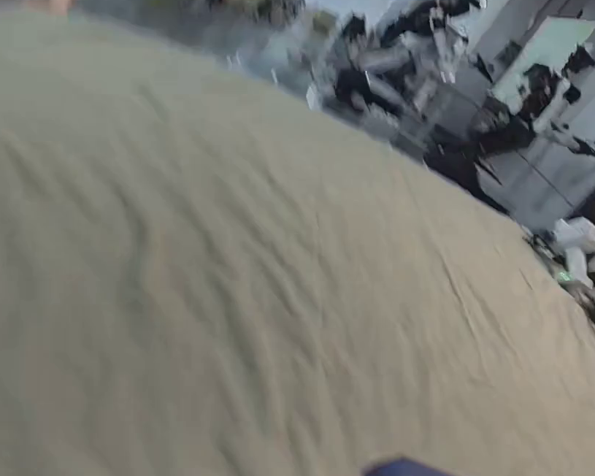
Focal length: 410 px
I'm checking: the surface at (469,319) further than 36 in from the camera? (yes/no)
no
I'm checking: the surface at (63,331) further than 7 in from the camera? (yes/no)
yes
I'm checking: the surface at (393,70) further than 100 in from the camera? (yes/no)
yes
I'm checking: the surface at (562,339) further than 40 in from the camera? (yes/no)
no
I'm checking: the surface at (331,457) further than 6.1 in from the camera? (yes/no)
yes
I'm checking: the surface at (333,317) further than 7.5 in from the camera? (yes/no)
yes
